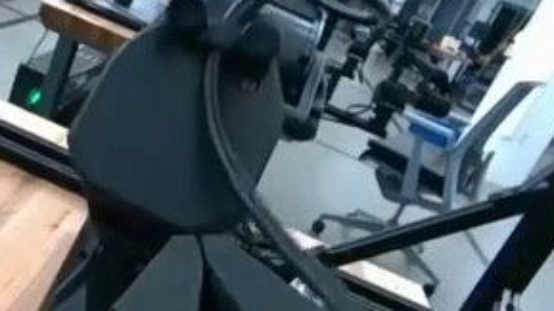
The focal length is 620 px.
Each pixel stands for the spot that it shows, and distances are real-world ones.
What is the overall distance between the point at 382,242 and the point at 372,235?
0.048ft

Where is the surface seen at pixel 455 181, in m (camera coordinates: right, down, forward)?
(0.789, 0.119, 3.040)

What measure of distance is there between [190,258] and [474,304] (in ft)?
2.480

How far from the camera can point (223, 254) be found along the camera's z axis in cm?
9.7

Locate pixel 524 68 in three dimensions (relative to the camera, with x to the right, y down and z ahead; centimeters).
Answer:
(169.6, -61.3, 477.7)

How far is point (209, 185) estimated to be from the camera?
20.6 centimetres

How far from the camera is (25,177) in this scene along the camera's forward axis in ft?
2.372

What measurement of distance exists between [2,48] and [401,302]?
3.663 meters

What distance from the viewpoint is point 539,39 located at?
473.5 centimetres

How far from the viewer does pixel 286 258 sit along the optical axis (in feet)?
0.654

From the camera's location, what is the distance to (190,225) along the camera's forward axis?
0.650 ft

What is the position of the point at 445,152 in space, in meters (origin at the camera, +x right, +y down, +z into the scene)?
(0.768, -0.013, 3.121)

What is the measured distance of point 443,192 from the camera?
3.050m

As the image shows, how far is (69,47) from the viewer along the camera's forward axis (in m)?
1.775

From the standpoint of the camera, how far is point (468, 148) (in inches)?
119.19
